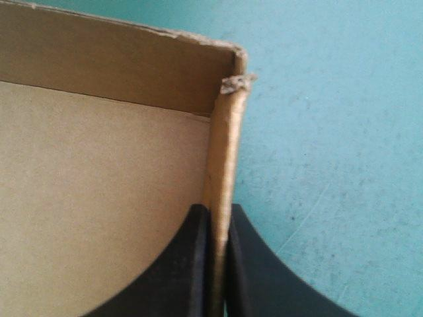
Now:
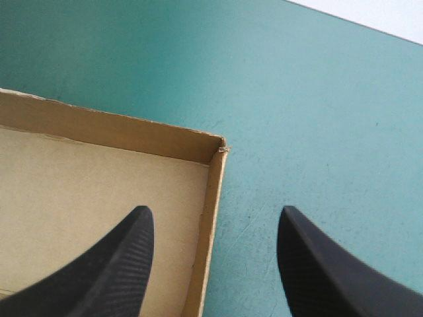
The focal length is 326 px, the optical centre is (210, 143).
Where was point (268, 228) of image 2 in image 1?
[329, 240]
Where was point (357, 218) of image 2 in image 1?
out of view
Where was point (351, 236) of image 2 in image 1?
out of view
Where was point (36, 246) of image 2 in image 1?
out of view
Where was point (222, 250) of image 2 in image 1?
hidden
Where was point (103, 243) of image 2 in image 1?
on the gripper
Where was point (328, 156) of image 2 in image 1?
out of view
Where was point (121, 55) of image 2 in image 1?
out of view
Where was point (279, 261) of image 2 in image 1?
on the gripper
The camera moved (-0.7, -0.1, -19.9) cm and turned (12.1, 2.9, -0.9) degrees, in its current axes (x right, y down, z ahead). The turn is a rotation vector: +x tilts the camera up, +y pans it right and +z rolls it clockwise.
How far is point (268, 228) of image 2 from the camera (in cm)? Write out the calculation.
Match in image 1: (329, 240)
Lens distortion: small
Without the rotation = (329, 240) rotated by (-12.1, -2.9, 0.9) degrees = (318, 321)
Shift in y = 321 - 228 = 93 px
Pixels from centre = 321 - 143 = 178 px
Depth = (focal length × move down - pixels from centre × move ahead) / shift = (326 × (-0.1) - 178 × (-19.9)) / 93 = (-32.6 - (-3542.2)) / 93 = 3509.6 / 93 = 37.7 cm
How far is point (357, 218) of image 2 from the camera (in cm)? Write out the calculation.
Match in image 1: out of view, so can't triangulate
Depth ≈ 38.8 cm
